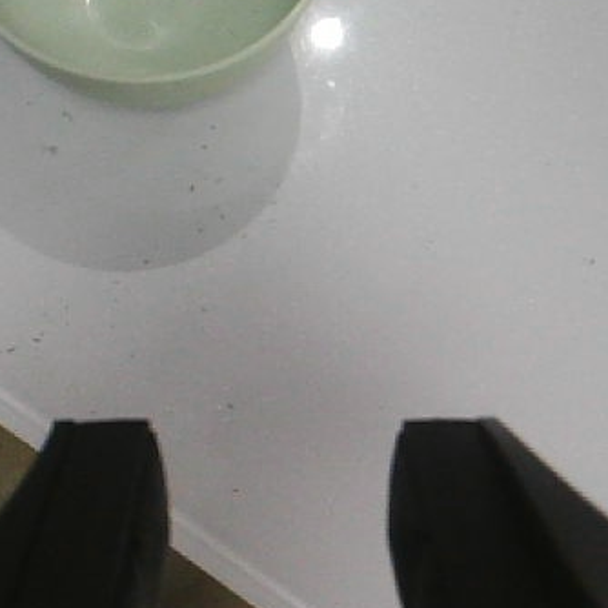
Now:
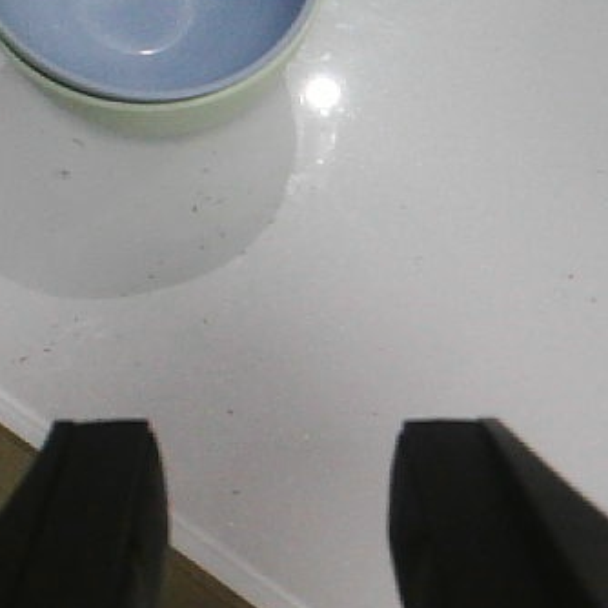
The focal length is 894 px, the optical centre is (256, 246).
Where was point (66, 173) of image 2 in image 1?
[55, 149]
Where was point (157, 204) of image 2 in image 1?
[152, 183]
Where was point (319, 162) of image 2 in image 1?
[325, 137]
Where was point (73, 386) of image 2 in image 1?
[64, 378]
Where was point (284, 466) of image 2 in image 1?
[287, 463]
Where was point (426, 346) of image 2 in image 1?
[437, 336]
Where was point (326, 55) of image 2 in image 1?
[334, 20]
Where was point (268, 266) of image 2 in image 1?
[270, 250]
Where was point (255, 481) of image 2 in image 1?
[256, 478]
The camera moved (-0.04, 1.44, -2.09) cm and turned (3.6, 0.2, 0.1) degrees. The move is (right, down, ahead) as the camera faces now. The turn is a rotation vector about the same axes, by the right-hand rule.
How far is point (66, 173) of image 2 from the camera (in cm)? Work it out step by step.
Match in image 1: (55, 149)
Lens distortion: small
Corrected for the turn = (55, 149) rotated by (-3.6, -0.2, -0.1) degrees = (53, 206)
Disparity in y = 206 − 173 = 33 px
Pixels from centre = 206 − 246 = -40 px
Depth = (focal length × move down − pixels from centre × move ahead) ÷ disparity = (894 × 1.44 − (-40) × (-2.09)) ÷ 33 = (1287.36 − 83.6) ÷ 33 = 1203.76 ÷ 33 = 36.5 cm
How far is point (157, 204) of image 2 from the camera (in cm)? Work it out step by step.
Match in image 1: (152, 183)
Lens distortion: small
Corrected for the turn = (152, 183) rotated by (-3.6, -0.2, -0.1) degrees = (149, 239)
Disparity in y = 239 − 204 = 35 px
Pixels from centre = 239 − 246 = -7 px
Depth = (focal length × move down − pixels from centre × move ahead) ÷ disparity = (894 × 1.44 − (-7) × (-2.09)) ÷ 35 = (1287.36 − 14.63) ÷ 35 = 1272.73 ÷ 35 = 36.4 cm
